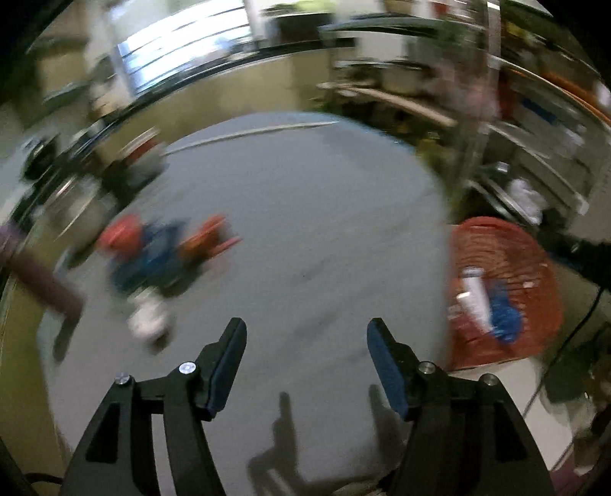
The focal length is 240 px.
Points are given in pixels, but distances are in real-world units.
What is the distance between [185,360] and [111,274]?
170 millimetres

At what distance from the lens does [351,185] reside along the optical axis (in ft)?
1.05

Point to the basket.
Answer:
(535, 275)

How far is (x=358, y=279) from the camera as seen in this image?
23.3 cm

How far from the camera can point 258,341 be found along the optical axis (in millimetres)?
211

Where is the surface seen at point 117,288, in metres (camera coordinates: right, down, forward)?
(-0.253, 0.036, 0.241)

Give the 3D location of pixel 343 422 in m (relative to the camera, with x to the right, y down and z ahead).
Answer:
(0.031, 0.132, 0.159)

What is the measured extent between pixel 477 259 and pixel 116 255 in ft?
1.88

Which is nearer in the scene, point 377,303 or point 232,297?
point 377,303

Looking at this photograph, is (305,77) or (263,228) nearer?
(263,228)

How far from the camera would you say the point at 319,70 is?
1190mm

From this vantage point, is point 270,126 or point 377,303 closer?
point 377,303

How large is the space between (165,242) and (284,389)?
0.642 feet

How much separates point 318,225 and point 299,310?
111mm

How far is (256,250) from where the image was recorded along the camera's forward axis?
0.28m

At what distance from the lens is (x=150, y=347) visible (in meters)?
0.22

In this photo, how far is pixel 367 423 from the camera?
155 millimetres

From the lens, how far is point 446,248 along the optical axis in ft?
0.78
